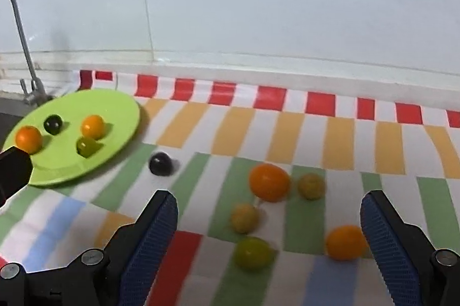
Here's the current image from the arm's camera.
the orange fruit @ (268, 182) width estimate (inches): 1.6
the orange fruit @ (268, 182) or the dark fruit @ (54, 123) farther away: dark fruit
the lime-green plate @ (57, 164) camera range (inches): 13.0
